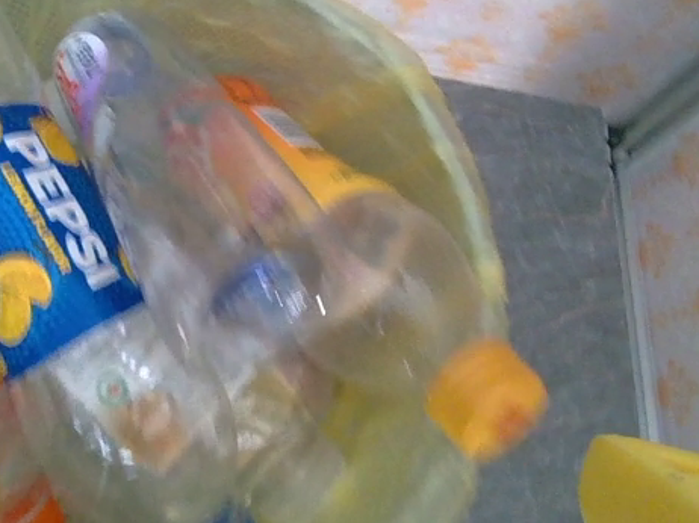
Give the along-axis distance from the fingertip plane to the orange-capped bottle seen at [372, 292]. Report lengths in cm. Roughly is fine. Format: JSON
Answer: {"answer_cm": 9}
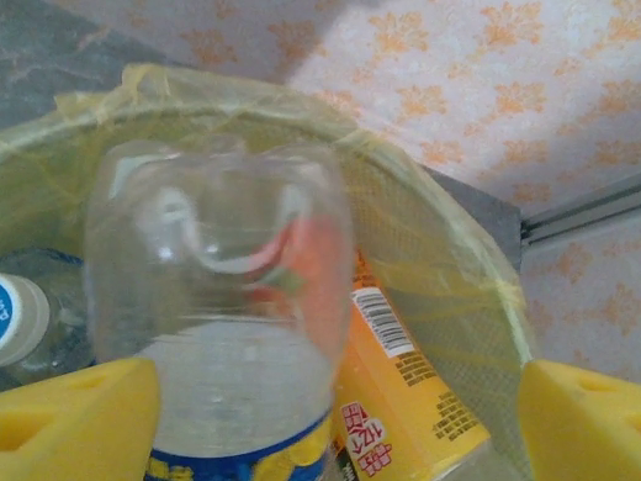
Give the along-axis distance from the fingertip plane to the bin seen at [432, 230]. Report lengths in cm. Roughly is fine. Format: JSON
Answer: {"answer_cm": 12}
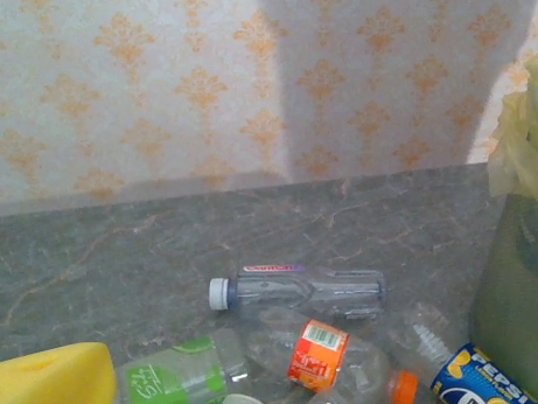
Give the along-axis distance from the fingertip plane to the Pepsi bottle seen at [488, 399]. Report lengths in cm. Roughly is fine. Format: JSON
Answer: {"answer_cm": 20}
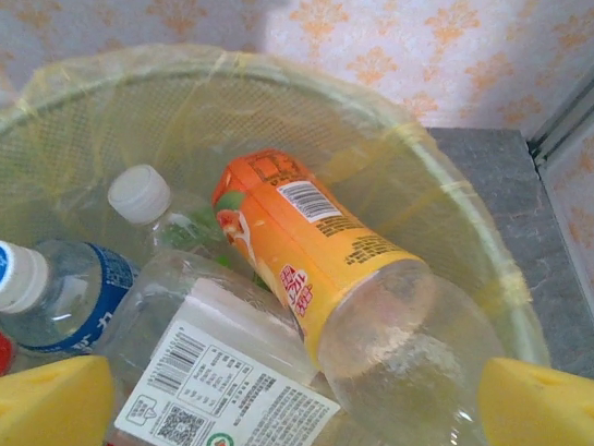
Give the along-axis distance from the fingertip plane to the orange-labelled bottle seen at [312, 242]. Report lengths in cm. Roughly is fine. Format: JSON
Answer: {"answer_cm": 9}
